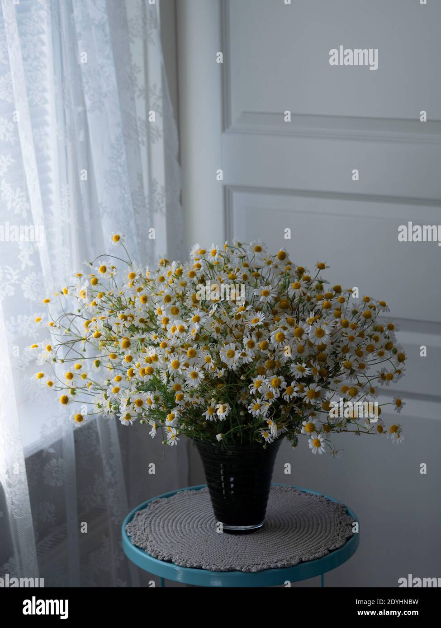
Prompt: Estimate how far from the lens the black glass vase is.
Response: approximately 190 centimetres

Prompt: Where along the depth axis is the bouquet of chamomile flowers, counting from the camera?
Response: approximately 177 centimetres

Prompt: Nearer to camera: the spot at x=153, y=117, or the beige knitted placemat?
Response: the beige knitted placemat

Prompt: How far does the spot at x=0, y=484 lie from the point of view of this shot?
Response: approximately 199 centimetres

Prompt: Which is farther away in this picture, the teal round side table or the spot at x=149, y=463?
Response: the spot at x=149, y=463

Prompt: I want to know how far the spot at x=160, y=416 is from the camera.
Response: approximately 184 centimetres

